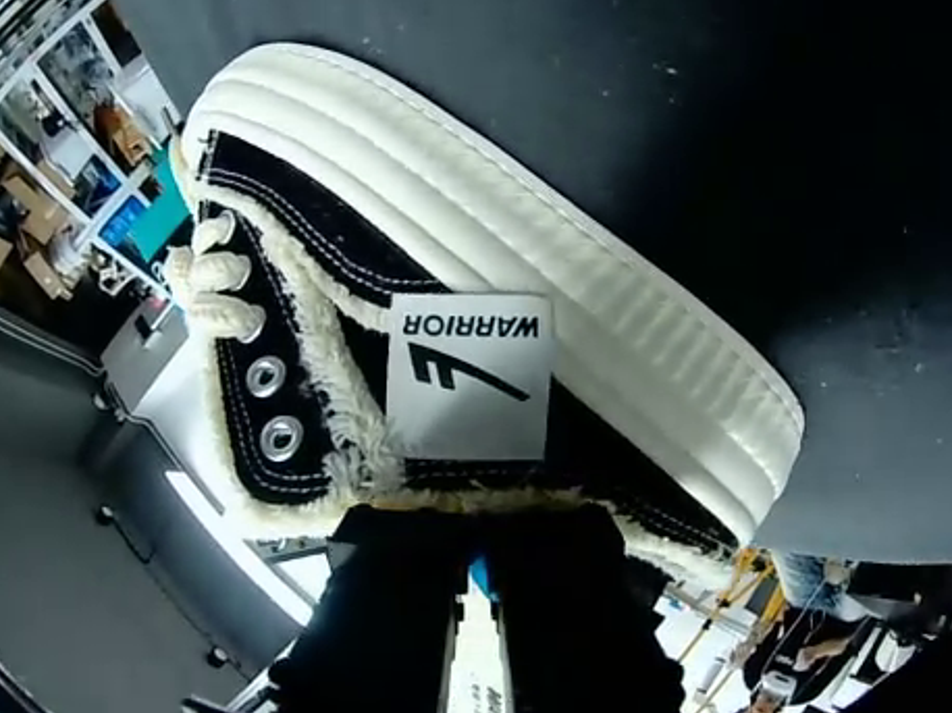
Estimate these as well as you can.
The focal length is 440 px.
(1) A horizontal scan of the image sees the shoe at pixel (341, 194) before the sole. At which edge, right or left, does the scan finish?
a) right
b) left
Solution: a
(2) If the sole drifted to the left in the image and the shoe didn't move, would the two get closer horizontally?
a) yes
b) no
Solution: a
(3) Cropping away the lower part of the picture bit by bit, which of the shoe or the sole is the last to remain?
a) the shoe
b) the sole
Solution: a
